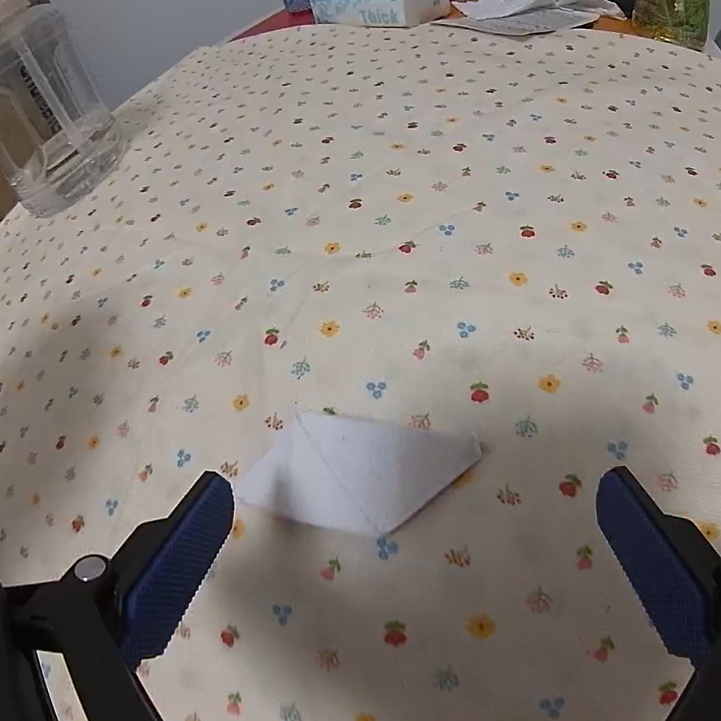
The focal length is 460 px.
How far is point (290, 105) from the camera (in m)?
0.324
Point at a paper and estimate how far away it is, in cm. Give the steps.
Location: (368, 476)
Edge pixels: (348, 533), (366, 418)
Apparent span = √((366 − 348)² + (533 − 418)²) = 116 px
Physical span ≈ 3.7 cm
Distance = focal length × physical span ÷ apparent span = 460 × 3.7 ÷ 116 = 14.7 cm
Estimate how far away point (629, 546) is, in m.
0.089
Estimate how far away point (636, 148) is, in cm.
24.4
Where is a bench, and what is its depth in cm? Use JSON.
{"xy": [488, 142], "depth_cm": 25.7}
